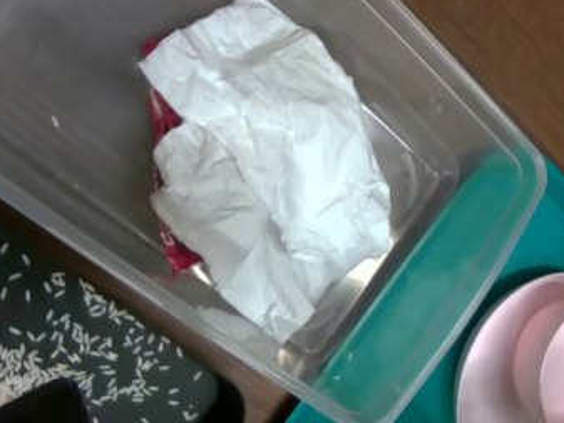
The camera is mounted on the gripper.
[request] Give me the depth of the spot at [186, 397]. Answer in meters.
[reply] 0.353 meters.
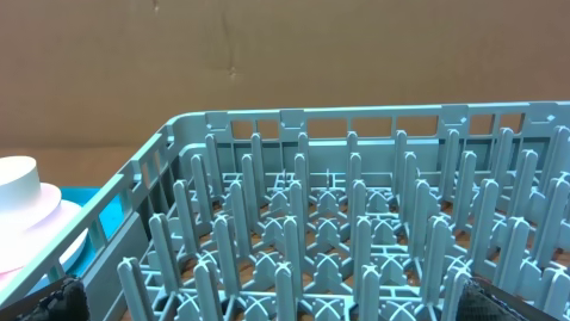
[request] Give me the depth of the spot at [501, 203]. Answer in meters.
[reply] 0.423 meters.
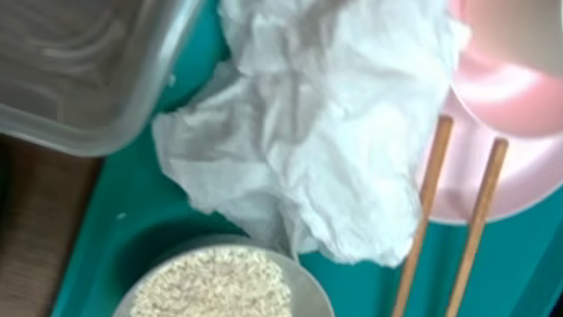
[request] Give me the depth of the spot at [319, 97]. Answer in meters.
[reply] 0.231 meters.
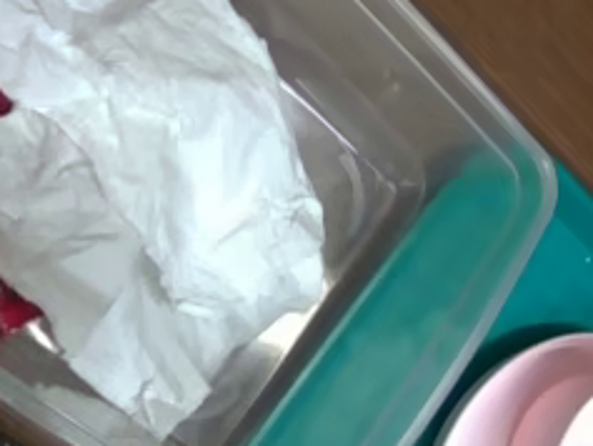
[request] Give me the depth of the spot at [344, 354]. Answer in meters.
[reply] 0.380 meters.
